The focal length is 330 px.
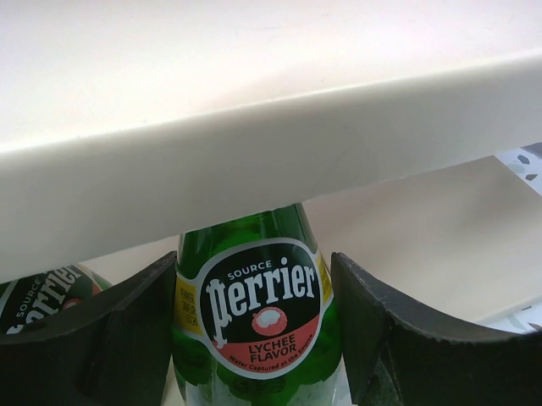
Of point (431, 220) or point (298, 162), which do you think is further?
point (431, 220)

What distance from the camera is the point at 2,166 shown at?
0.123 ft

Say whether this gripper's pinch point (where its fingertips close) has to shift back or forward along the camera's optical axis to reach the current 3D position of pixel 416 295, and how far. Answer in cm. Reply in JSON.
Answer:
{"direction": "forward", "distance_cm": 10.0}

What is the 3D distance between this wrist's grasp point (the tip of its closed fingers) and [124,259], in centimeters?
16.4

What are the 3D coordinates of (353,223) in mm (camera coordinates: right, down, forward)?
(68, 16, 291)

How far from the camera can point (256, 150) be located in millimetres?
47

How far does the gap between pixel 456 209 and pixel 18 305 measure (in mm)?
321

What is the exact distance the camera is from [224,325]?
0.085 m

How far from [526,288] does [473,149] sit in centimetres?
25.7

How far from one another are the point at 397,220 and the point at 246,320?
240 mm

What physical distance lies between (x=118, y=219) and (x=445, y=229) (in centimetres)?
29.7

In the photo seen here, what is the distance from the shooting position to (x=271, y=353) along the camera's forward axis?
0.087 m

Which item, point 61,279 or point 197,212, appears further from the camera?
point 61,279

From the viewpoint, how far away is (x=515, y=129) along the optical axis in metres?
0.064

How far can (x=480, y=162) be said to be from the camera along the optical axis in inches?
13.62

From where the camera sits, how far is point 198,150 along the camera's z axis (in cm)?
4.4

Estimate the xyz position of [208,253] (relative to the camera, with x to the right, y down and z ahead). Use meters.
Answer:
(-0.018, 0.012, 0.086)

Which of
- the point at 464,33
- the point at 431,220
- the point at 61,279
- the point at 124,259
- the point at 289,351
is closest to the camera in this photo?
the point at 464,33

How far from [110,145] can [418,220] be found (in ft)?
0.970

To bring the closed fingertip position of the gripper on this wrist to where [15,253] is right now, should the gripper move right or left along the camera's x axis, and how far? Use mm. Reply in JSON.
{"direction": "left", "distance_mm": 28}

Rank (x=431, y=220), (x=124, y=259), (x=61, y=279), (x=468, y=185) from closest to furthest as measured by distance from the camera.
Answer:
1. (x=61, y=279)
2. (x=124, y=259)
3. (x=431, y=220)
4. (x=468, y=185)

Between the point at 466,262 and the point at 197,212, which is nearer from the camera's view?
the point at 197,212

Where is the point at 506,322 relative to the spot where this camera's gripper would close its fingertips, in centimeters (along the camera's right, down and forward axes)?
(19.4, 7.0, 11.4)

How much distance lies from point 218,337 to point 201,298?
11 mm

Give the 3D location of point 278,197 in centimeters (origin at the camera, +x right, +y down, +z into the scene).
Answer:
(0.0, -0.1, 5.5)

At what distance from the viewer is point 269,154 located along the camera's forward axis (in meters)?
0.048

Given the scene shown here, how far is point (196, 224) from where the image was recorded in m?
0.053
